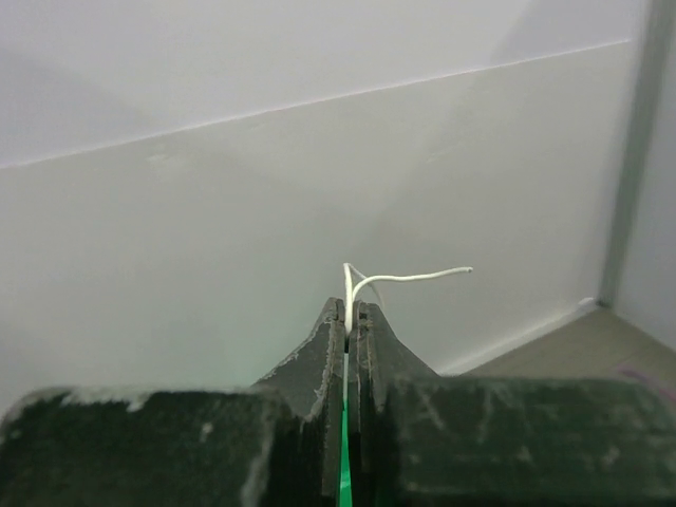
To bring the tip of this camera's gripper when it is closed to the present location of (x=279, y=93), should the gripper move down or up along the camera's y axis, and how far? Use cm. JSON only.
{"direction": "up", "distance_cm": 22.7}

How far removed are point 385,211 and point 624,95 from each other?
0.535 metres

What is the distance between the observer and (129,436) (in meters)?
0.032

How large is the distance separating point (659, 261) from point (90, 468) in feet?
3.533

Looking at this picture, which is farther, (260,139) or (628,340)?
(628,340)

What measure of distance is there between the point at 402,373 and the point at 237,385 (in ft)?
2.332

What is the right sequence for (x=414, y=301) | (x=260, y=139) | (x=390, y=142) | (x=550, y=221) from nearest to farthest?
(x=260, y=139) < (x=390, y=142) < (x=414, y=301) < (x=550, y=221)

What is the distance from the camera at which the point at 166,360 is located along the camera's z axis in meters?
0.684

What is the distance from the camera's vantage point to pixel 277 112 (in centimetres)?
60.6

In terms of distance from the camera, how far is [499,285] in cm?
91.0

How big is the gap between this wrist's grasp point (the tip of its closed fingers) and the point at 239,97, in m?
0.502

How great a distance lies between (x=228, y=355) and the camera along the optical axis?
72.2 centimetres

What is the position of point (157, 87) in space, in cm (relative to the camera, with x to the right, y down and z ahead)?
(-21.1, -19.6, 54.7)

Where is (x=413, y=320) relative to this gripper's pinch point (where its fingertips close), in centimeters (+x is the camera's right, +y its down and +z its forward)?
(13.8, 10.8, 70.8)

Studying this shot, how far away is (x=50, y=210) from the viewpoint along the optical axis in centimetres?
55.3

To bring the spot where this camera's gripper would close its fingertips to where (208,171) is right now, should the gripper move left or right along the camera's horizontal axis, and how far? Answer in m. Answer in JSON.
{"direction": "left", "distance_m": 0.173}

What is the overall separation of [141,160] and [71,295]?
0.645 feet

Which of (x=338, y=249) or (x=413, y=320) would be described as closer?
(x=338, y=249)

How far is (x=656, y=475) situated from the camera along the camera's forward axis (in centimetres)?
2.9

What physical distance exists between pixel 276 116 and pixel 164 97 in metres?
0.137

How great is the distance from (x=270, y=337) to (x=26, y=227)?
359 millimetres

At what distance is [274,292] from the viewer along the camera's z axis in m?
0.710

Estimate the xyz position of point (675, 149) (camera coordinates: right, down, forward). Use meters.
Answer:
(0.610, -0.188, 0.785)

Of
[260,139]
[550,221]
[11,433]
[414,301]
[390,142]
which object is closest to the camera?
[11,433]

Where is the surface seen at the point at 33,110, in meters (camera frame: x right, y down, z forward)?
(-0.330, -0.155, 0.510)

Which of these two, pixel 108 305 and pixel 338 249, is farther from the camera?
pixel 338 249

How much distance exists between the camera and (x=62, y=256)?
0.577 m
